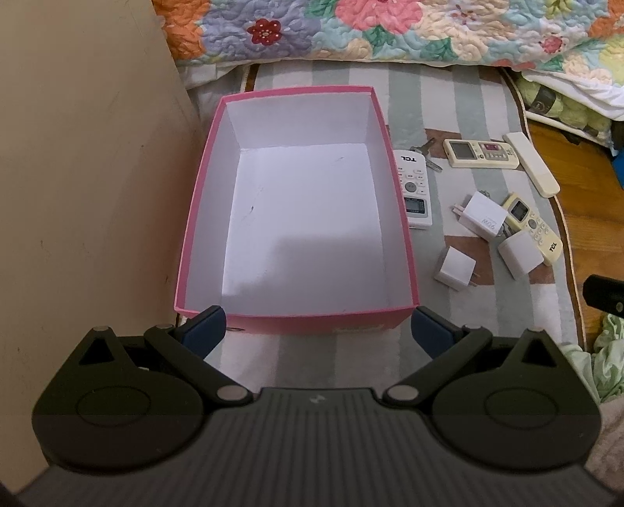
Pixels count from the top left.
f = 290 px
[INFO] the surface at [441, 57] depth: 36.3 centimetres
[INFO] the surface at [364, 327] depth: 28.6 centimetres
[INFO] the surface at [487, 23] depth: 27.8 centimetres
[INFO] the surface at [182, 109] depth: 31.3 centimetres
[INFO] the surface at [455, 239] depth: 35.3 centimetres
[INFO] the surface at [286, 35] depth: 32.0 centimetres
